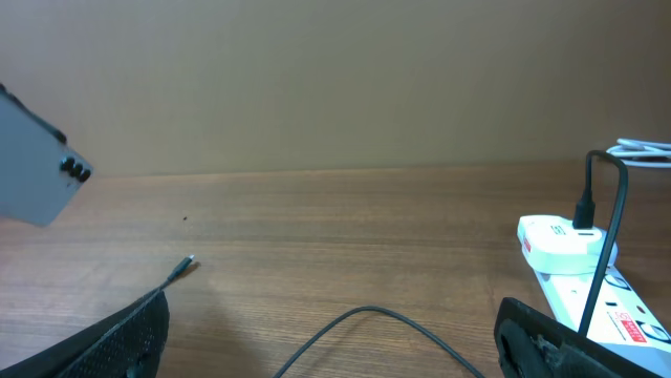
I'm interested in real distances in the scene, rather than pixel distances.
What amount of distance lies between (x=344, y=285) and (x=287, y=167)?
0.345 meters

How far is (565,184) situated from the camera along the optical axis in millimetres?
491

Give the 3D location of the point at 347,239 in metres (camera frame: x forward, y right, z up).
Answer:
(0.433, 0.019, -0.066)

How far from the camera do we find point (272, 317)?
1.087 feet

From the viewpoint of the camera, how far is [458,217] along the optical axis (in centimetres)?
44.9

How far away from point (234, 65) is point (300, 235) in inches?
13.00

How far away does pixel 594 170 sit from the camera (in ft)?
1.702

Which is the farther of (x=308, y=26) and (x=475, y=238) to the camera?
(x=308, y=26)

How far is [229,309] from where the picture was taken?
348mm

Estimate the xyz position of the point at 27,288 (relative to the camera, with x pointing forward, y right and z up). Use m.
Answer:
(0.417, -0.377, -0.124)

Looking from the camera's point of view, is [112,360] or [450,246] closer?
[112,360]

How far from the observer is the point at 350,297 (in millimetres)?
342

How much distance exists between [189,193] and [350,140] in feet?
1.013

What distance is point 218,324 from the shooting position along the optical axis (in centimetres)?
32.9

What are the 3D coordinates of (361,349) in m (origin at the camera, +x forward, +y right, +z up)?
(0.289, 0.025, -0.137)

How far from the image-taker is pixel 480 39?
1.656 feet

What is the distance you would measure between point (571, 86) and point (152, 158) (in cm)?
76.8

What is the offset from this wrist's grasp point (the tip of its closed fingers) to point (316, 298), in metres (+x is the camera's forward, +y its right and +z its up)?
(0.252, -0.016, -0.078)

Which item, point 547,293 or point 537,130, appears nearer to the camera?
point 547,293

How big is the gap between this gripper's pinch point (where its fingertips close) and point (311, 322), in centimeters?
24.3

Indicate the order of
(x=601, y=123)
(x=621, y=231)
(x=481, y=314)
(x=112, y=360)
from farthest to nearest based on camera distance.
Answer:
1. (x=601, y=123)
2. (x=621, y=231)
3. (x=481, y=314)
4. (x=112, y=360)

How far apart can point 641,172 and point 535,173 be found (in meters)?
0.141

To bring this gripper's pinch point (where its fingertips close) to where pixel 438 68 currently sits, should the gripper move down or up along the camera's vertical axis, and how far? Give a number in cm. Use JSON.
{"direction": "up", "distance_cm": 22.2}

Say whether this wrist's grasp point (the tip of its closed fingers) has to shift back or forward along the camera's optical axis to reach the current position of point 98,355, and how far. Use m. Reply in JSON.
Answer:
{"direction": "back", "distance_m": 0.027}

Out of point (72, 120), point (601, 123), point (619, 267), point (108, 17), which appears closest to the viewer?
point (619, 267)

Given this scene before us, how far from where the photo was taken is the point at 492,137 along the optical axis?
0.568m

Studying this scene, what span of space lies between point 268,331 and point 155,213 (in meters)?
0.349
